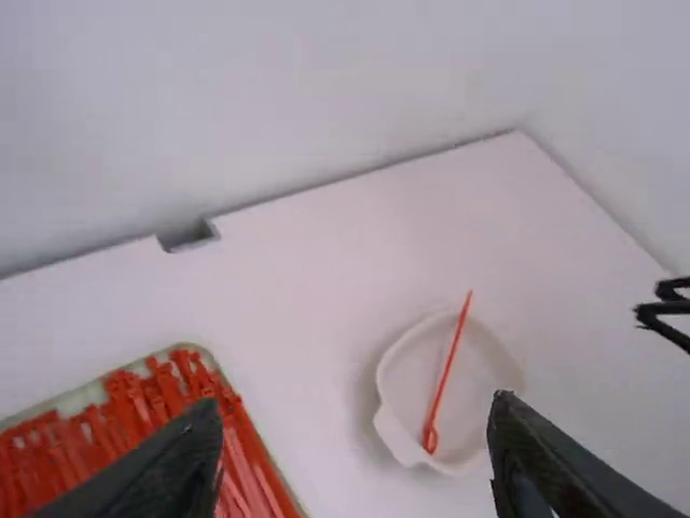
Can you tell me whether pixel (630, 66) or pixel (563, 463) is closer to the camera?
Pixel (563, 463)

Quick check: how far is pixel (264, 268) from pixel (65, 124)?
0.237m

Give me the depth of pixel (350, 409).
0.436m

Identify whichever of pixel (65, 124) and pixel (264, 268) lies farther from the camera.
Pixel (264, 268)

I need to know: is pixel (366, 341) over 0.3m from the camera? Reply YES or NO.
YES

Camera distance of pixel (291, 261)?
0.517m

